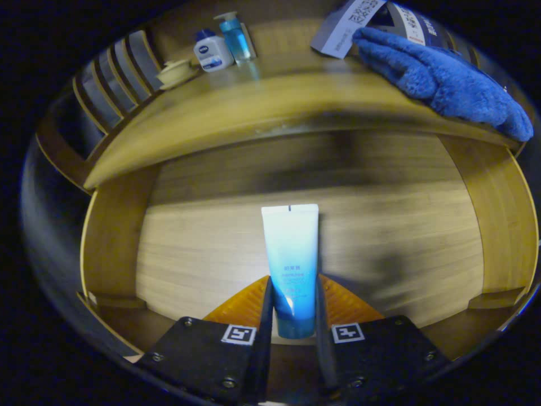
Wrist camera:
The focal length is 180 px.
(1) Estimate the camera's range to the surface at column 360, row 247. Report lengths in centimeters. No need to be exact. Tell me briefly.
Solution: The depth is 16 centimeters.
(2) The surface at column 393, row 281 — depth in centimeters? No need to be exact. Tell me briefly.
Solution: That's 13 centimeters.
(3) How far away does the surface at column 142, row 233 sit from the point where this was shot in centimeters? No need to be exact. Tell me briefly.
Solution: Approximately 24 centimeters.
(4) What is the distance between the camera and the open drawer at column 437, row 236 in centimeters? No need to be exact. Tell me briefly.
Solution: About 14 centimeters.
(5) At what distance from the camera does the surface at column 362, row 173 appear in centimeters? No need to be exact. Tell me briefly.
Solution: About 20 centimeters.
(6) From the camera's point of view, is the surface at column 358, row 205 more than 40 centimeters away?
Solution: no
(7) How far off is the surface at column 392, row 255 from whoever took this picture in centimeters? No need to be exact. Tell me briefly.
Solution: It's 15 centimeters away.
